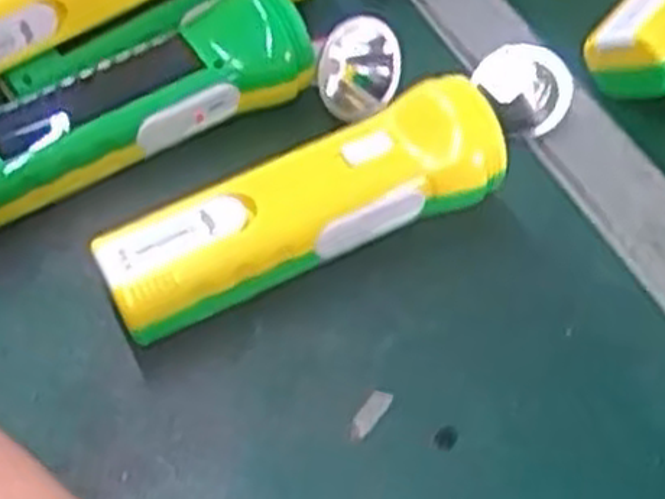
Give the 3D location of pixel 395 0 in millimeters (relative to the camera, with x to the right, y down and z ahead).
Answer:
(31, -123, 524)

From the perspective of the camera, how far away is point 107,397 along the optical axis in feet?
1.279

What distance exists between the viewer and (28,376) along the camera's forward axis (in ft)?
1.303

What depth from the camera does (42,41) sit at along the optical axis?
0.442 meters

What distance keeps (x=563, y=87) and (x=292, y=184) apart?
0.467 feet

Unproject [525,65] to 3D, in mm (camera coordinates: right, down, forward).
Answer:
(84, -80, 457)

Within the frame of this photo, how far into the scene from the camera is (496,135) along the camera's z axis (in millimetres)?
415

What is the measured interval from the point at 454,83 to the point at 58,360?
19.0cm

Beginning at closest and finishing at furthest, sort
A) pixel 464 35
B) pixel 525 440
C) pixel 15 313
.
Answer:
pixel 525 440 → pixel 15 313 → pixel 464 35

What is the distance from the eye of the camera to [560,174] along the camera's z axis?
0.454 meters

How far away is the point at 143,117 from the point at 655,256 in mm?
220

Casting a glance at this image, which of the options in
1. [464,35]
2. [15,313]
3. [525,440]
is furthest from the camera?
[464,35]

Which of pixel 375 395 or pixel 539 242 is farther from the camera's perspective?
pixel 539 242

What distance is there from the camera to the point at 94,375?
0.395 metres

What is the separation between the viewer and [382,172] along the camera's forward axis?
0.396 m

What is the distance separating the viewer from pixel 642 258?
0.428m

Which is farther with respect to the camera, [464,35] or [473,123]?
[464,35]

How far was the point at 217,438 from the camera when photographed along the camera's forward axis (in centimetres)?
37.8

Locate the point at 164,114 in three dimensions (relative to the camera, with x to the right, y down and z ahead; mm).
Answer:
(-70, -56, 436)

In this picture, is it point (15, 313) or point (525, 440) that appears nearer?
point (525, 440)

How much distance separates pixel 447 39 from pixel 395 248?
13.1 centimetres

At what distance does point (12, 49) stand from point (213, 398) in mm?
170
